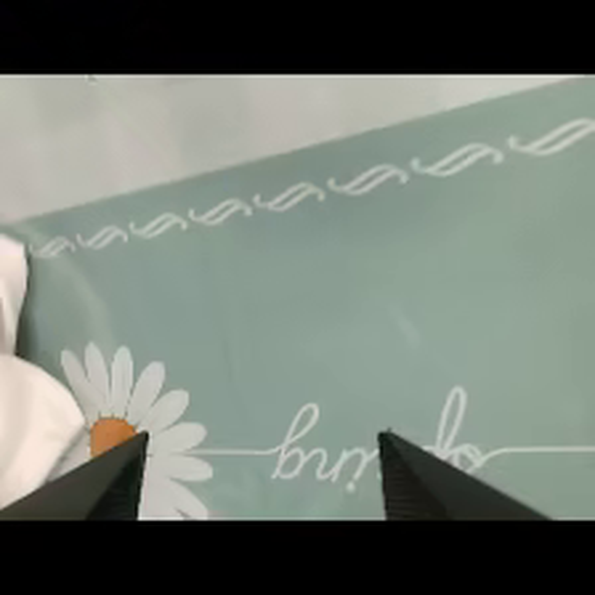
depth of pixel (306,266) ... 27.4 centimetres
pixel (312,320) camera range ... 27.8 centimetres
distance from camera to pixel (519,482) ... 25.1 centimetres
camera depth of pixel (524,189) ... 23.1 centimetres
depth at pixel (27,362) ... 36.3 centimetres
viewer distance to pixel (317,423) ... 28.5 centimetres
